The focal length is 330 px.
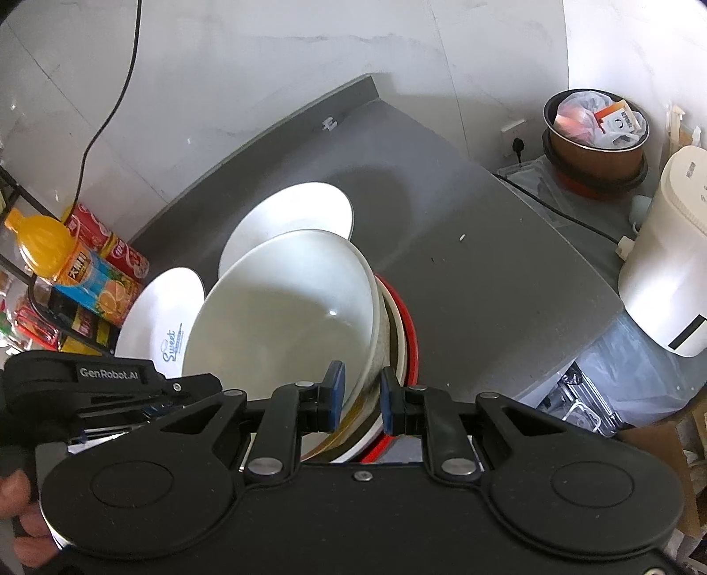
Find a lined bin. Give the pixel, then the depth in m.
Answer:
(596, 133), 0.440 m

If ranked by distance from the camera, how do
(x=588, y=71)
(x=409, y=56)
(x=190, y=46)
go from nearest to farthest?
(x=190, y=46)
(x=409, y=56)
(x=588, y=71)

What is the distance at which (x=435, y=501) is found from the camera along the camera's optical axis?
48 millimetres

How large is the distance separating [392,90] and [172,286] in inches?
19.25

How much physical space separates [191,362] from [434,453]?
0.608ft

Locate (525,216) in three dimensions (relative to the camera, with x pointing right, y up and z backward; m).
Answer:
(0.157, 0.076, -0.289)

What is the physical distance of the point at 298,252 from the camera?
0.201m

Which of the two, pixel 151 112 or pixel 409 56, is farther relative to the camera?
pixel 409 56

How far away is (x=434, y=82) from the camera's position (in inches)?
20.62

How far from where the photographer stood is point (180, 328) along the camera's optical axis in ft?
1.260

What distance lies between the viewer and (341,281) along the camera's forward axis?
0.196 m

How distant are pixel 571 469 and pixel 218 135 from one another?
56.8cm

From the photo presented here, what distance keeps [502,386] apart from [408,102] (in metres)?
0.532

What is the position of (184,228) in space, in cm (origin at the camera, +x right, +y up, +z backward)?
(-32.2, 11.7, -51.5)

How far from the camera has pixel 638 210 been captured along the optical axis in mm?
429

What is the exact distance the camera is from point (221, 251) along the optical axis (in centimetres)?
43.3

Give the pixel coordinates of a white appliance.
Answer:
[671,256]

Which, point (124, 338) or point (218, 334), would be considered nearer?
point (218, 334)

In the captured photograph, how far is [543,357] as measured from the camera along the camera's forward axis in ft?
0.741
